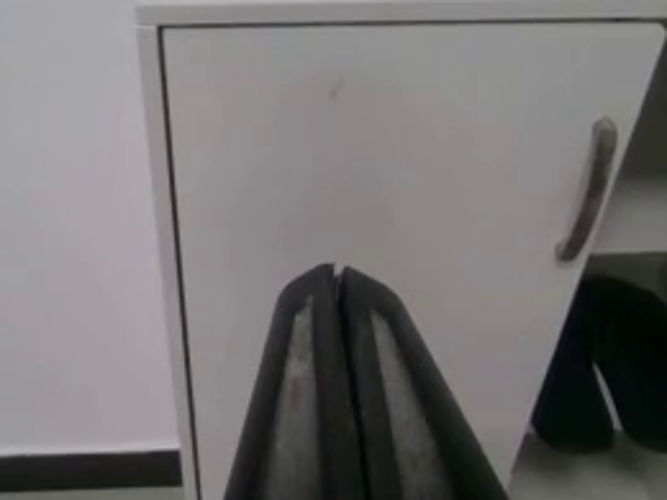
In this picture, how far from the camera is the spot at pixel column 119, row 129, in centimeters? The camera is 77.5 cm from the spot at pixel column 119, row 129.
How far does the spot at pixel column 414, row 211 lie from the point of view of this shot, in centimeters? Depth: 49.6 cm.
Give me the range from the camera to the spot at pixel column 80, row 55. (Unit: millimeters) Depth: 726 mm.
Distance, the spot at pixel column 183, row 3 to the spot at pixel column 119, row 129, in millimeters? Looks like 400 mm.
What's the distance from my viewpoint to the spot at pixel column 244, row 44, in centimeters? I'd estimate 41.4 cm.
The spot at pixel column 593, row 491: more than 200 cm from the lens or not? No.
